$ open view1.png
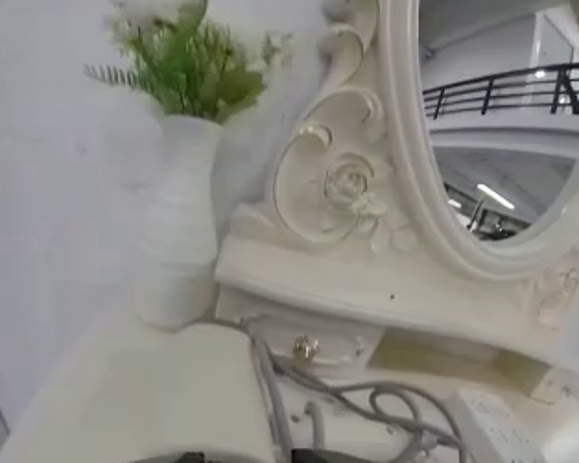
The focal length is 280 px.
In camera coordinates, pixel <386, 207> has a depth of 365 millimeters.
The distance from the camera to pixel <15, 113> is 272 millimeters.
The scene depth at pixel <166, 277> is 233 millimeters.
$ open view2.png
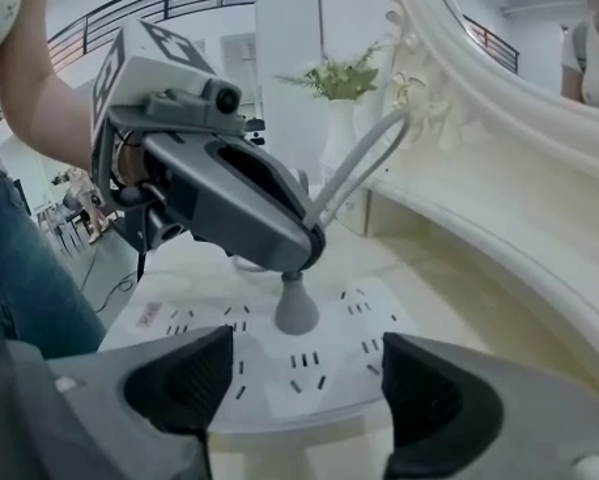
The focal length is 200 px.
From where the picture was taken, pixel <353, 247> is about 249 millimeters away.
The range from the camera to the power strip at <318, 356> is 107 millimeters.
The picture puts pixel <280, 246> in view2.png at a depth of 104 millimeters.
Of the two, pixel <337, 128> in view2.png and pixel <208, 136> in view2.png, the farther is pixel <337, 128> in view2.png.
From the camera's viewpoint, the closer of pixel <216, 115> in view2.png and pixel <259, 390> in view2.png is pixel <259, 390> in view2.png.
